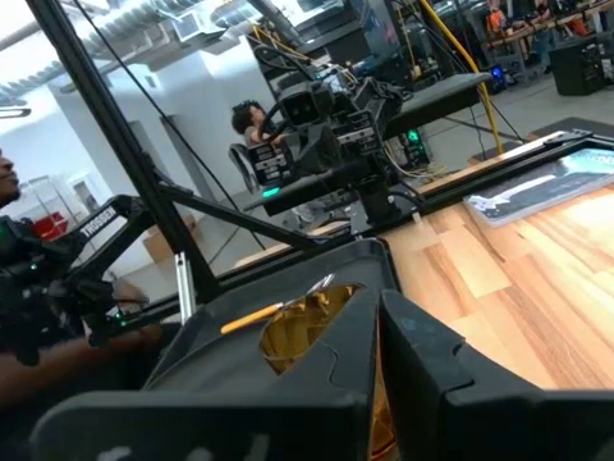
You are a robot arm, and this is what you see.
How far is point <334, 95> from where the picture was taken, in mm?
590

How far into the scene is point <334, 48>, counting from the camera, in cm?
477.5

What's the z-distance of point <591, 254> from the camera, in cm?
40.9

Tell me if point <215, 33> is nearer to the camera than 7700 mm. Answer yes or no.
yes

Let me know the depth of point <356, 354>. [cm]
6.9

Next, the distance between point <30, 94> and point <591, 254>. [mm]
5012

